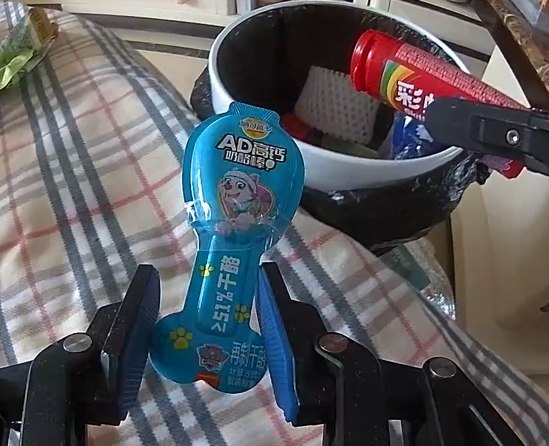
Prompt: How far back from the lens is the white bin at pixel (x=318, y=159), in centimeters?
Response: Estimated at 19.2 centimeters.

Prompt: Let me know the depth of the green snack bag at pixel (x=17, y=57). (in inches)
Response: Close to 8.9 inches.

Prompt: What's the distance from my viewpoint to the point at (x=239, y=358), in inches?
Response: The depth is 4.2 inches.

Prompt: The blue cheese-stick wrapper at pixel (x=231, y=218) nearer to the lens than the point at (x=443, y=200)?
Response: yes

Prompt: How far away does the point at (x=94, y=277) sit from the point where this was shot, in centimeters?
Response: Close to 16.6 centimeters.

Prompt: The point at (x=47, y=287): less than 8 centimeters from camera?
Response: no

